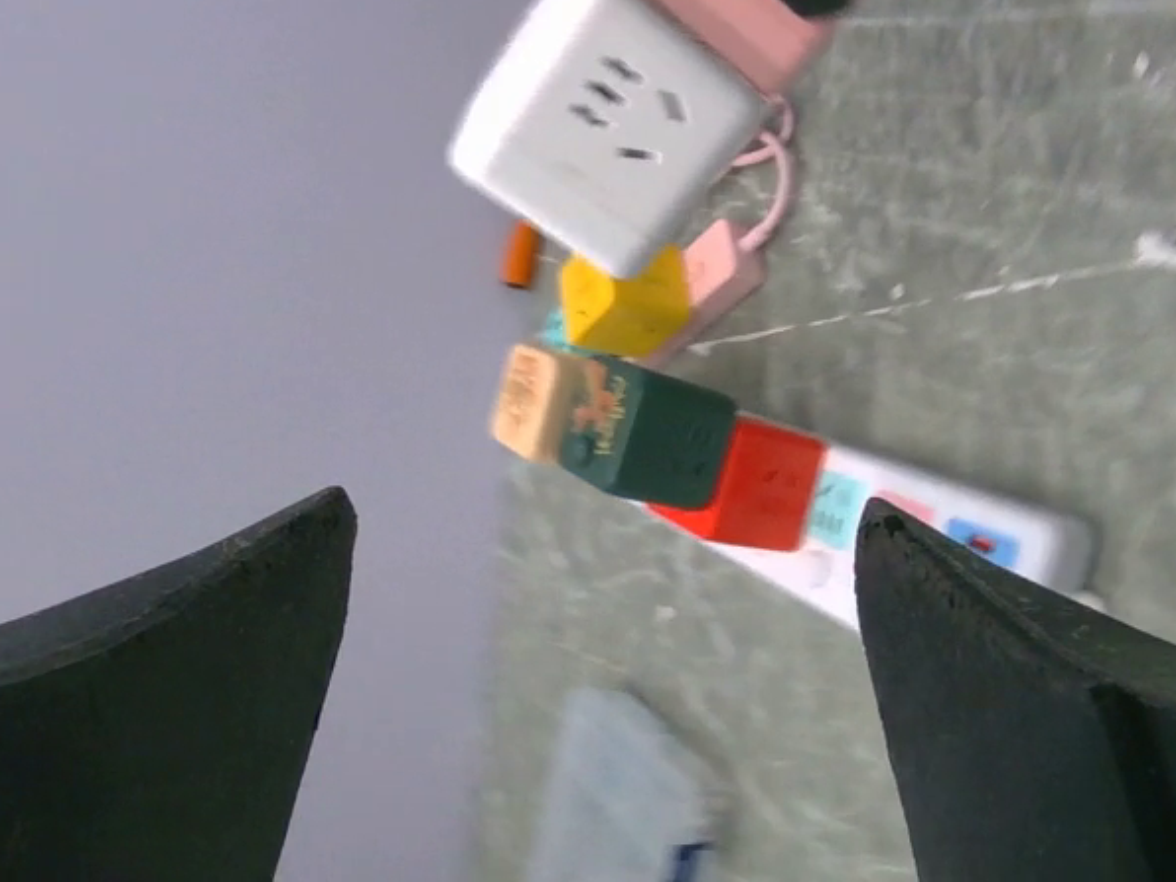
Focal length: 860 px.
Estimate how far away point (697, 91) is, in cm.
19.9
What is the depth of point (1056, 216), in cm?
37.3
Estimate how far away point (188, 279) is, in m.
0.661
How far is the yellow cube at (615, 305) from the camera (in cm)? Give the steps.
Actual size ≈ 8.2 cm
Endpoints: (562, 311), (690, 298)
Size in the image = √((690 − 562)² + (311 − 298)²) = 129 px
Depth = focal length × actual size / size in the image = 860 × 8.2 / 129 = 54.7 cm
